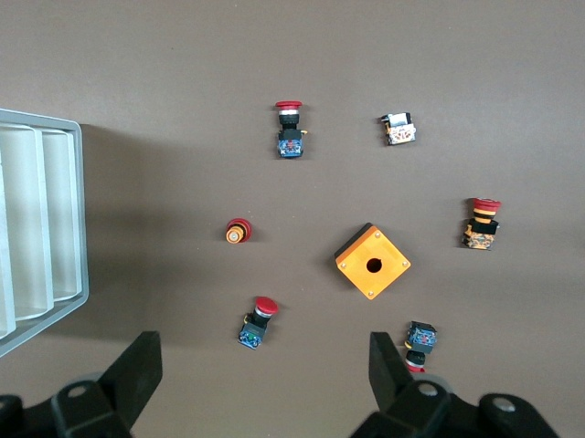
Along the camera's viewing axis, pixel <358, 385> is 60.2 cm out.
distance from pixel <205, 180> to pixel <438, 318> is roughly 43.4 cm
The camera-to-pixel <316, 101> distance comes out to 51.8 cm.
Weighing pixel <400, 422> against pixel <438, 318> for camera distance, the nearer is pixel <400, 422>.
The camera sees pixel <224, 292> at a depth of 57.4 cm.
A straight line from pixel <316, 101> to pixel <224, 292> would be 33.0 cm long.
